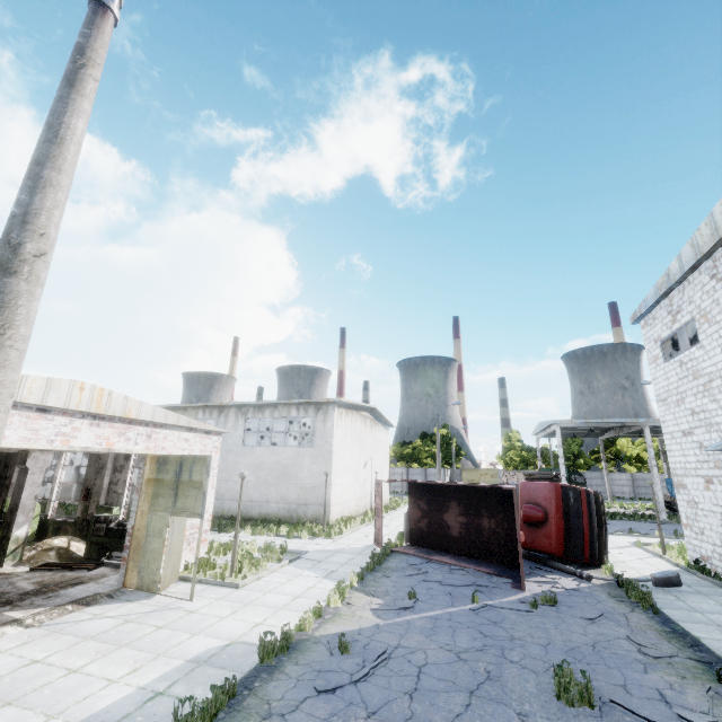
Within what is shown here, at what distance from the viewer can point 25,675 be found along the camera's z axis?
6484mm

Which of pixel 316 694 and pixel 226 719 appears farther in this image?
pixel 316 694

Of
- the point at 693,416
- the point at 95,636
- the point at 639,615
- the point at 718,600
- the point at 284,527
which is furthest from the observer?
the point at 284,527

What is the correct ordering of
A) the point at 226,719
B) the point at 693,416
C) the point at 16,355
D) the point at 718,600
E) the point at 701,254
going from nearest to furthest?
1. the point at 16,355
2. the point at 226,719
3. the point at 718,600
4. the point at 701,254
5. the point at 693,416

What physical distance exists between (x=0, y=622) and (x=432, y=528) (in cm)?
1451

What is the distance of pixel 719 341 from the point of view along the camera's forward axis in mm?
12430

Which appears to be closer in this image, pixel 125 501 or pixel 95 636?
pixel 95 636

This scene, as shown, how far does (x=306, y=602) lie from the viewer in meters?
10.2

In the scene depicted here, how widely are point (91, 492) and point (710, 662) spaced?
21183 mm

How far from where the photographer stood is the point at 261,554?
45.5 feet

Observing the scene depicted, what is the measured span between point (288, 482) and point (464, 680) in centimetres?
1895

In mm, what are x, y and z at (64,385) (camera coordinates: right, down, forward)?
(-7684, 629, 9367)

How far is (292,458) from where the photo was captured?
2455 centimetres

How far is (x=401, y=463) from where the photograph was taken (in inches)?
2291

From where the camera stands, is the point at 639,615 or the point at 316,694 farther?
the point at 639,615

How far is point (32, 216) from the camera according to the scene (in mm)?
3170

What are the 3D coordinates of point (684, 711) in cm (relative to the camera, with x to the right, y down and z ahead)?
(527, 572, 589)

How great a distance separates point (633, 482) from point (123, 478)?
62871 mm

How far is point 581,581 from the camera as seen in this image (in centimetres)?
1276

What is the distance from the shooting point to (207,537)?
14.2m

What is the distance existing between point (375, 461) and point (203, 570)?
21917mm

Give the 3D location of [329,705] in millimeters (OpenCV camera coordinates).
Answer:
(-503, 5583, 5848)

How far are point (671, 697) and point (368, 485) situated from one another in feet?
83.9
